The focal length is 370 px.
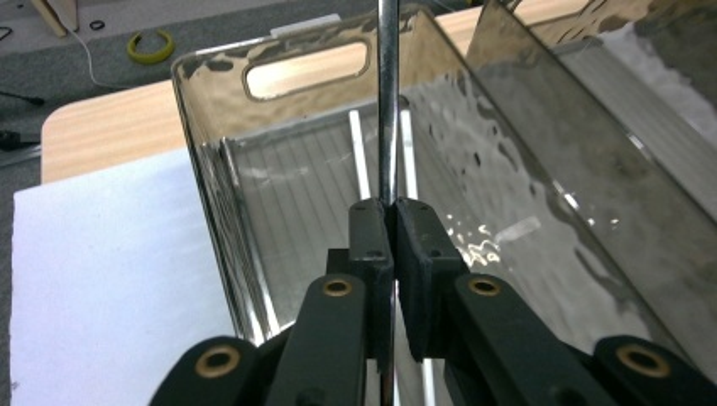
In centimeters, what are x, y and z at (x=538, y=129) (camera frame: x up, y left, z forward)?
(4.9, -11.9, 24.1)

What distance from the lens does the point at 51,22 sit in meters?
1.308

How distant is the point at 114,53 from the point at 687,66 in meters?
1.546

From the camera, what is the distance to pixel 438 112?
250 millimetres

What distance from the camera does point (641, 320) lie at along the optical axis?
147 mm

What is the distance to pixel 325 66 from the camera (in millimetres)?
249

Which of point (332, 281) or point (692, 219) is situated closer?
point (332, 281)

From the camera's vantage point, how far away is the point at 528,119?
247 mm

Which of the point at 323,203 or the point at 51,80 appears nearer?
the point at 323,203

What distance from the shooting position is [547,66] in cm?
21.8

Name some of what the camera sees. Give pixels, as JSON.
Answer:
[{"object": "thin shiny metal stick", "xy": [388, 93]}]

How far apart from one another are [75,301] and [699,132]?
1.478 feet

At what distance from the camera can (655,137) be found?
284 millimetres

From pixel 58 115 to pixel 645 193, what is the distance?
41.7cm

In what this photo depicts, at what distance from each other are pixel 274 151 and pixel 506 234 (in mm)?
164

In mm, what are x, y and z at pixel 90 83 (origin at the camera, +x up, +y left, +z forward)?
(401, 896, 1217)

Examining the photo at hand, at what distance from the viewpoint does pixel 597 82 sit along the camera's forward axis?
311mm

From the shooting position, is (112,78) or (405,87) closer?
(405,87)
